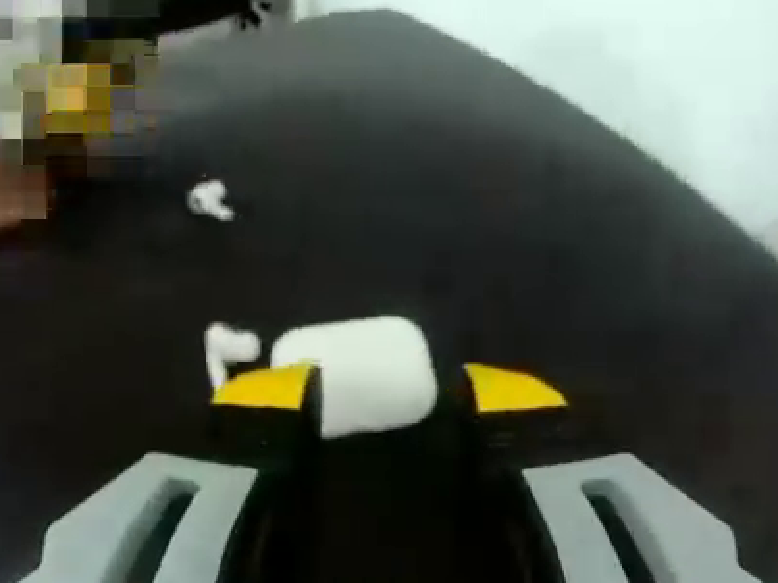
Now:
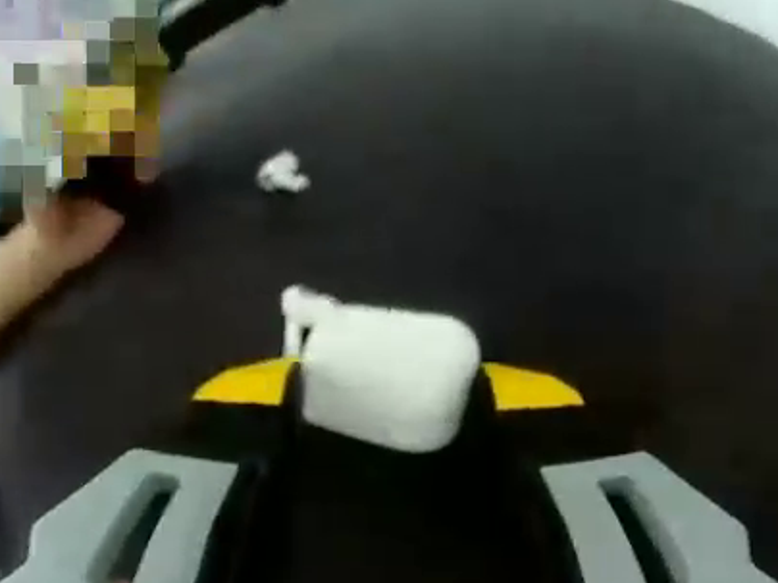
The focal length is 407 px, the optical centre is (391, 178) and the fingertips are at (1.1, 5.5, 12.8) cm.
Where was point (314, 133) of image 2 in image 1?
[254, 168]
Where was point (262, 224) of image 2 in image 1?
[186, 244]
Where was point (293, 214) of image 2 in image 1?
[217, 242]
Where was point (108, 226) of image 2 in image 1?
[42, 197]
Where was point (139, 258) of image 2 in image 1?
[55, 242]
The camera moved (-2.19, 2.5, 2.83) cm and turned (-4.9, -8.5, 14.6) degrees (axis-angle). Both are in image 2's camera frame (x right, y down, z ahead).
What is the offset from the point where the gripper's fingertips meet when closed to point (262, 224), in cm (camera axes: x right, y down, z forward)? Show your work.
In image 1: (186, 244)
Lens distortion: too large to triangulate
Depth ~ 20.0 cm
Right of the camera ~ -6.6 cm
Down from the camera ~ 2.3 cm
Offset = (right, down, depth) - fingertips = (-6.6, 2.3, 20.0) - (1.1, 5.5, 12.8) = (-7.7, -3.2, 7.2) cm
If I closed now, would that point be between the fingertips? no
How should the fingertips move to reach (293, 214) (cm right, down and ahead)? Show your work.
In image 1: (217, 242)
Lens distortion: too large to triangulate
Depth ~ 19.7 cm
Right of the camera = (x - centre x) * depth / focal length = (293 - 391) * 19.7 / 407 = -4.7 cm
Down from the camera = (y - centre y) * depth / focal length = (214 - 178) * 19.7 / 407 = 1.7 cm
Offset = (right, down, depth) - fingertips = (-4.7, 1.7, 19.7) - (1.1, 5.5, 12.8) = (-5.8, -3.8, 6.9) cm
If I closed now, would that point be between the fingertips? no
